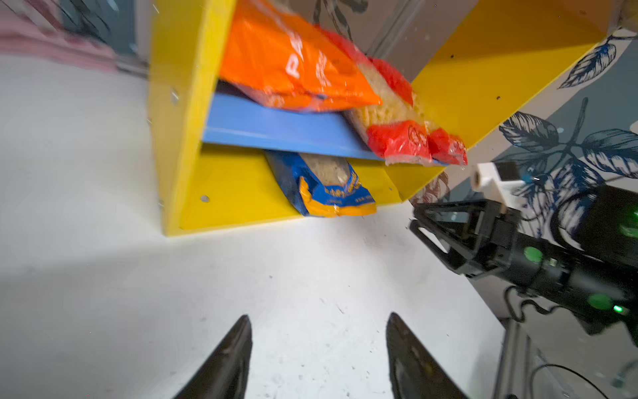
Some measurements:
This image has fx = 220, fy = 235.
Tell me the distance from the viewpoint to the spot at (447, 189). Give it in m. Its depth is about 0.598 metres.
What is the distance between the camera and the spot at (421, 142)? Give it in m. Roughly 0.305 metres.
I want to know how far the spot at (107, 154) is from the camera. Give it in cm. The camera is 25.4 centimetres from the spot at (107, 154).
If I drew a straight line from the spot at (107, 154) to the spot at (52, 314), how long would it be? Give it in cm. Roughly 15.9 centimetres.
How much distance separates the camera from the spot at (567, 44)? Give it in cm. About 34.6 centimetres from the camera.
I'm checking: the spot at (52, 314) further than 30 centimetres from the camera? no
